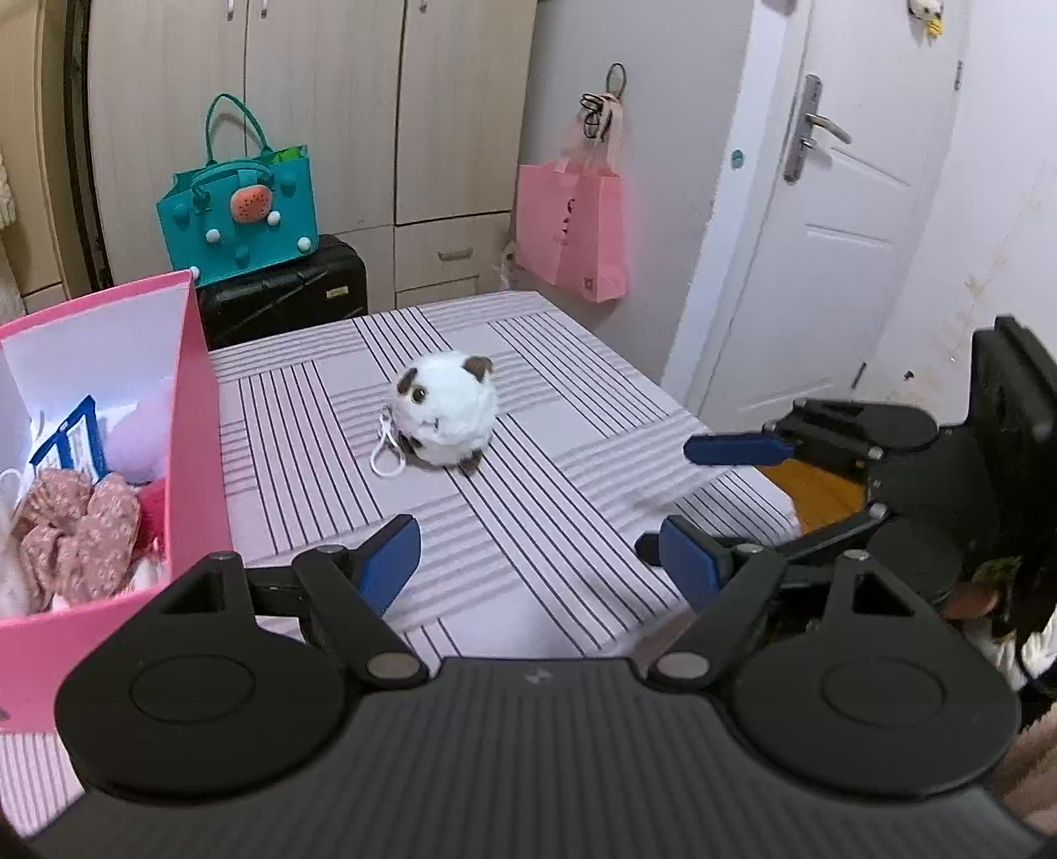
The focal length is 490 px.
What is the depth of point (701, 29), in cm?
62.9
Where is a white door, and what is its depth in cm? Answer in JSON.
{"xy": [826, 219], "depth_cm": 88.0}
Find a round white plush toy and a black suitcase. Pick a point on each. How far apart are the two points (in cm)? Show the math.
Round white plush toy: at (446, 417), depth: about 29.5 cm
Black suitcase: at (285, 298), depth: about 83.8 cm
Difference across the image: about 47.2 cm
Depth difference = 83.8 - 29.5 = 54.3 cm
Total distance = sqrt(difference across the image^2 + depth difference^2) = sqrt(47.2^2 + 54.3^2) = 71.9 cm
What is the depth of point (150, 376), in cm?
31.4
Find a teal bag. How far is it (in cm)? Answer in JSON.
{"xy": [242, 212], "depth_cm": 69.8}
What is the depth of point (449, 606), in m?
0.250
